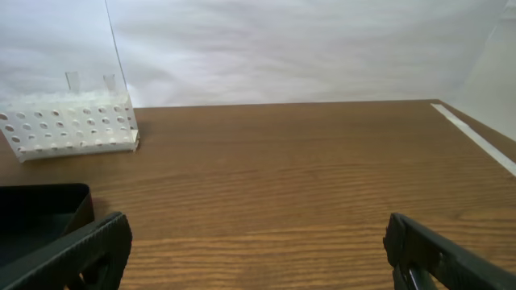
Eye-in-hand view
Q: To get my fingers lined up with the white rack at (x=73, y=123), which way and how far do I move sideways? [inches] Round it.
A: 12 inches to the left
Q: What depth does the camera see the white rack at (x=73, y=123) at? [inches] Round it.
A: 16 inches
